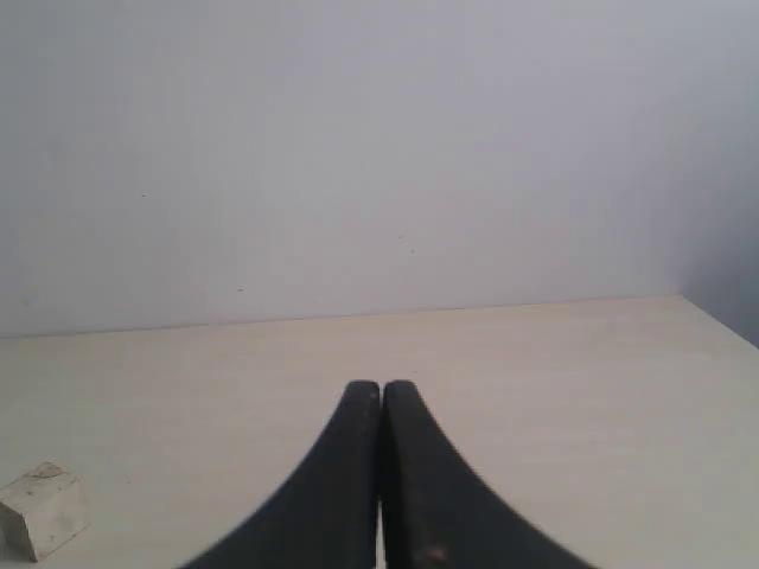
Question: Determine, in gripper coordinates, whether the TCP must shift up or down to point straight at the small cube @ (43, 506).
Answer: Down

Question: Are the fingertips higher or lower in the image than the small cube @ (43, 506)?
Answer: Higher

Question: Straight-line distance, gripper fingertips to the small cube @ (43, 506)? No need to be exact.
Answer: Approximately 35 cm

